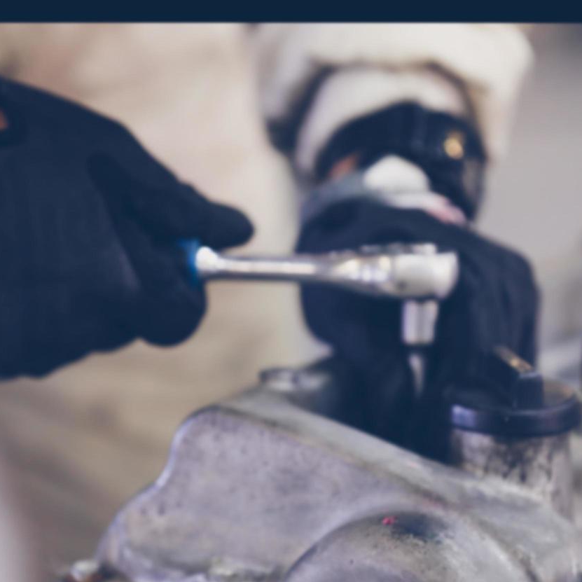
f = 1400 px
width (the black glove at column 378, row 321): 0.125 meters
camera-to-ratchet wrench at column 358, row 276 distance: 0.616 meters
